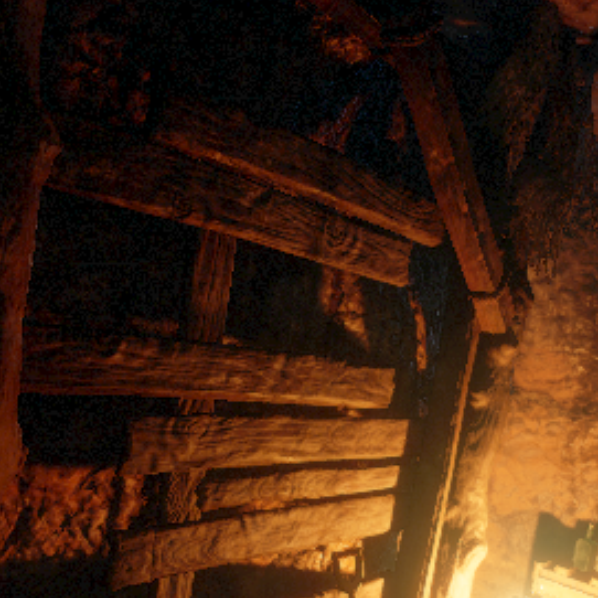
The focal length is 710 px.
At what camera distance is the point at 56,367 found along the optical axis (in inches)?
99.1

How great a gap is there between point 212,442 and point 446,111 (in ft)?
6.37

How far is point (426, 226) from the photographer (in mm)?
4232

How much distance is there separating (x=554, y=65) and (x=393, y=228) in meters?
1.47

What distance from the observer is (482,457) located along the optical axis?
4.53 meters

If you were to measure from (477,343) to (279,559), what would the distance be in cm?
192

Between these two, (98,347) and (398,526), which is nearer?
(98,347)

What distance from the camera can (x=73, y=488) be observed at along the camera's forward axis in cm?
336

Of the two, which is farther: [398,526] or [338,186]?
[398,526]

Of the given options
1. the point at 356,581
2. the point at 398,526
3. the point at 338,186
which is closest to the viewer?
the point at 338,186

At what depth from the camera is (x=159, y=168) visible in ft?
9.26

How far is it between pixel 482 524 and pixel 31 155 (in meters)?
3.65

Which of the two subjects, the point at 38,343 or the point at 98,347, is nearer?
the point at 38,343

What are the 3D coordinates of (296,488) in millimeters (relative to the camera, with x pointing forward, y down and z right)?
(3561, 1002, -10)

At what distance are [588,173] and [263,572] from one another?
314cm

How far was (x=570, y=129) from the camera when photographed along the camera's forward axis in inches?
187

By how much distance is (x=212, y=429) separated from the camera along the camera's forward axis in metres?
3.10

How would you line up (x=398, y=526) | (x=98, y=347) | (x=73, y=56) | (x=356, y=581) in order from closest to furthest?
(x=98, y=347), (x=73, y=56), (x=356, y=581), (x=398, y=526)

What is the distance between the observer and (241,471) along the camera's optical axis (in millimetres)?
3867

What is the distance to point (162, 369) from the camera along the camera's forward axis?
113 inches

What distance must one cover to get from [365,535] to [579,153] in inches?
109

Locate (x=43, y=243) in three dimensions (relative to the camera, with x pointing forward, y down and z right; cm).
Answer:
(298, -19, -103)

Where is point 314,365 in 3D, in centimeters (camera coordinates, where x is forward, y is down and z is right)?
(357, 36, 8)
